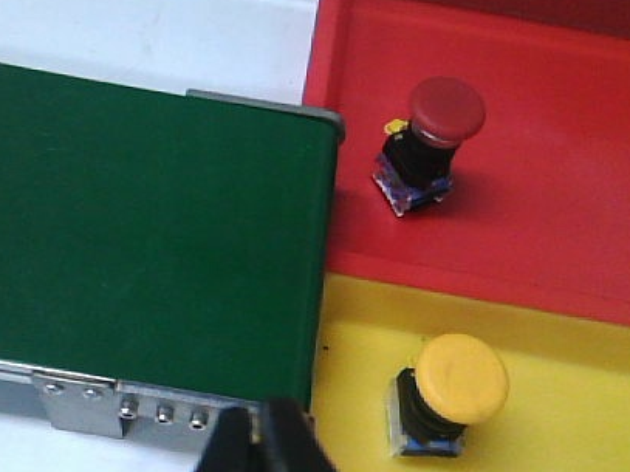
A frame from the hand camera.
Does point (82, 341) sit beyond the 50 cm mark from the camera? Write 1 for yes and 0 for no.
0
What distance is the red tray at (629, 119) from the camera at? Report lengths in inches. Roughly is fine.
20 in
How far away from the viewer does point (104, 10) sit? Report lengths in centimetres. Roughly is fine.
49 cm
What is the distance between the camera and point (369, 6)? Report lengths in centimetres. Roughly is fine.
52 cm
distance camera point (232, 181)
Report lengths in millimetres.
351 mm
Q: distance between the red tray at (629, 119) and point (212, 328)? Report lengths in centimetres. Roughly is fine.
32 cm
